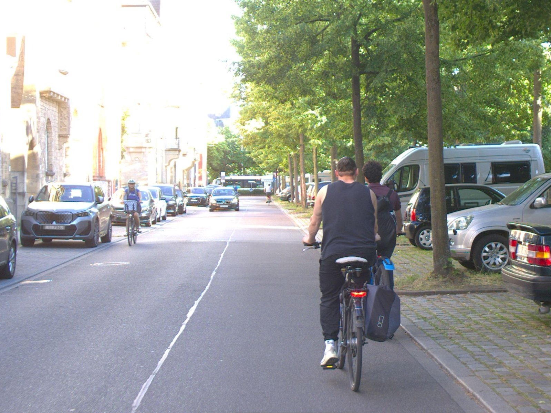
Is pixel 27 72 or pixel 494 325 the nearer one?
pixel 494 325

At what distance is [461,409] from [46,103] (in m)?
35.6

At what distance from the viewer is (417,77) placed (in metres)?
28.9

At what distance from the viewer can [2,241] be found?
60.1ft

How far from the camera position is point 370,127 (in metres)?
29.2

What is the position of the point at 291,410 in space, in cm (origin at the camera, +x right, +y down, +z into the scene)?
(11, 139, 806)

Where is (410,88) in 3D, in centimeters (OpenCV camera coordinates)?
(329, -286, 2879)

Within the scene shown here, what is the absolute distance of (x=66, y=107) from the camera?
151ft

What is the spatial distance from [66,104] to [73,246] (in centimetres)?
1815

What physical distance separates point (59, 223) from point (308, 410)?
2114 cm

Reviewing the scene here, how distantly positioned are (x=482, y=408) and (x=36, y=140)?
33.6m

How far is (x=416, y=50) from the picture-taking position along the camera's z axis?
2718cm

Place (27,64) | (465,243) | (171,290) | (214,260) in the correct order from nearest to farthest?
(171,290)
(465,243)
(214,260)
(27,64)

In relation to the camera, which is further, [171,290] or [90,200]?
[90,200]

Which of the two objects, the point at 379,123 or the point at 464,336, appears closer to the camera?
the point at 464,336

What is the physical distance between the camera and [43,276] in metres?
20.6

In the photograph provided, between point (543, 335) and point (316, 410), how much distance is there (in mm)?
4466

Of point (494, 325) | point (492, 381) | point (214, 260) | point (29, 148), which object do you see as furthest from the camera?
point (29, 148)

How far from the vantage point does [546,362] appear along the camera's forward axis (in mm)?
10160

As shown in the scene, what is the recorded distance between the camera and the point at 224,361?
10.2 m

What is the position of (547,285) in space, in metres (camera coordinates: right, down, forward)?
(2.67, 0.77, 11.58)

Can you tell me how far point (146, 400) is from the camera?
8.38 metres

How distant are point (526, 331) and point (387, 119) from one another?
55.1 feet
